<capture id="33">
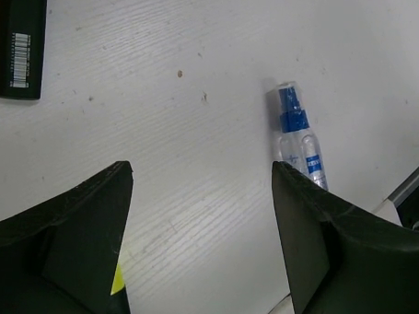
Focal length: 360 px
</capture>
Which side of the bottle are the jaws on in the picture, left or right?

left

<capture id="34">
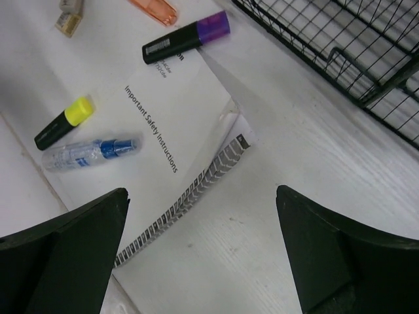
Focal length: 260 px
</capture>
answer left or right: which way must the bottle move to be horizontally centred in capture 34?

right

